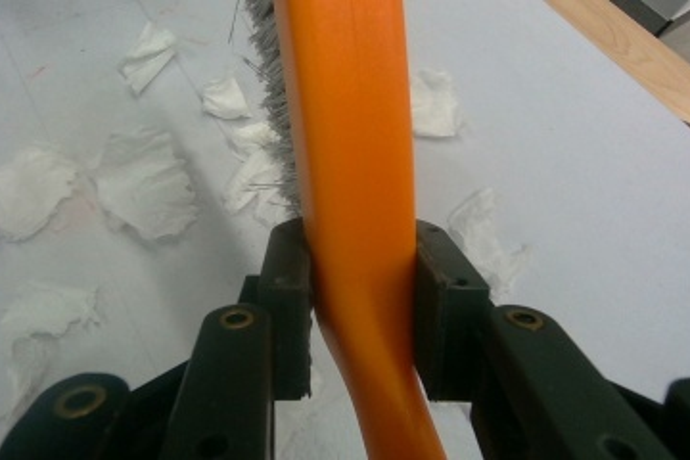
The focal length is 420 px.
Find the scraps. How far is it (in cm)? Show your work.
Pixel: (142, 183)
Edges: (98, 198), (184, 172)
Apparent size = √((184 - 98)² + (198 - 172)²) = 90 px
Actual size ≈ 4.8 cm
Distance from the camera = focal length · actual size / apparent size = 420 · 4.8 / 90 = 22.4 cm
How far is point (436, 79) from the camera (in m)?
0.291
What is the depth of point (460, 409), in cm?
20.3
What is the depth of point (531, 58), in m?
0.317
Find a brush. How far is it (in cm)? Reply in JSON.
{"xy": [347, 115], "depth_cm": 7.9}
